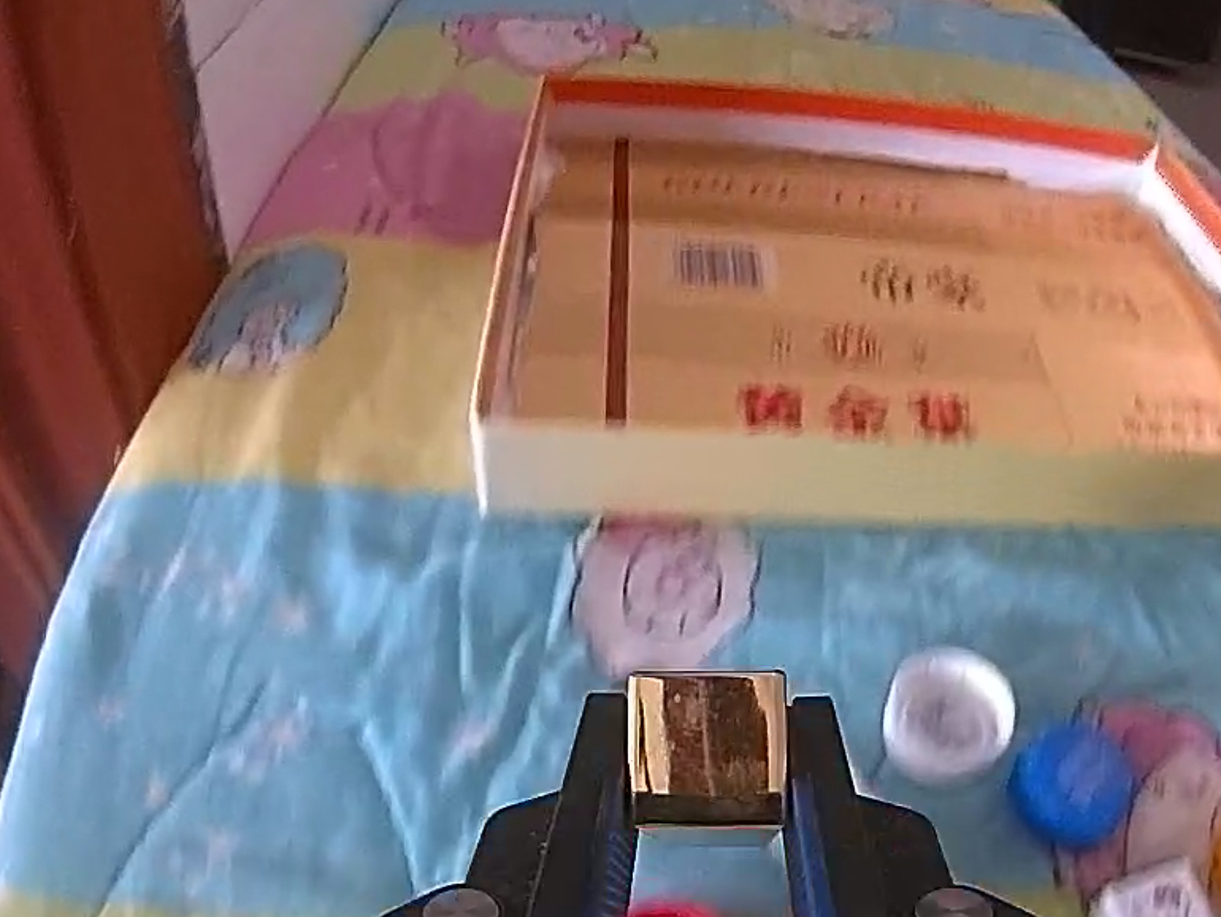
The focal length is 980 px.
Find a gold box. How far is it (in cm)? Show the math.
Location: (708, 760)
Edges: (627, 750), (787, 750)
Size in pixels = 787 - 627 = 160 px
True size ~ 1.9 cm
Depth = focal length * true size / size in pixels = 980 * 1.9 / 160 = 11.6 cm
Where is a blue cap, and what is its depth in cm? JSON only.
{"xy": [1069, 781], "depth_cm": 20.9}
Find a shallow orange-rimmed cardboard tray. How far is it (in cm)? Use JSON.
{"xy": [926, 484], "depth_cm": 26.5}
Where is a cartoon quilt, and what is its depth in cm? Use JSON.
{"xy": [355, 635], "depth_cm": 23.1}
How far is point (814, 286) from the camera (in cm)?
34.9
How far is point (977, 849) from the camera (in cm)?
20.8
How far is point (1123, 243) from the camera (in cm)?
41.2
